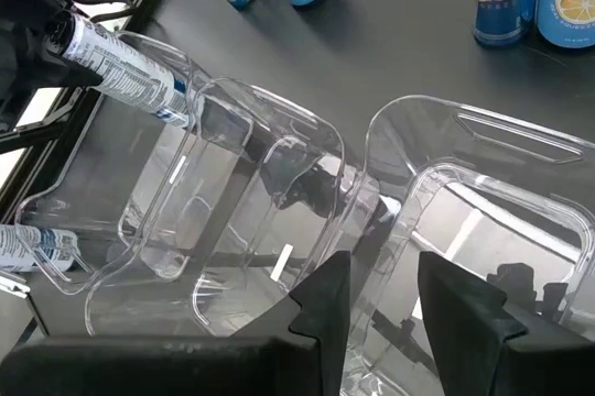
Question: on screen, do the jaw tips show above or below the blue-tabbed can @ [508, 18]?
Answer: Below

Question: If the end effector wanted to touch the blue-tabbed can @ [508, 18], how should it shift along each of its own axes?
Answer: 4.5 inches right; 3.7 inches up; 8.6 inches forward

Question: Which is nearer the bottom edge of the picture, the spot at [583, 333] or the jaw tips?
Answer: The spot at [583, 333]

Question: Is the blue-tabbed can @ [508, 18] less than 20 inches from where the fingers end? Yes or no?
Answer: Yes

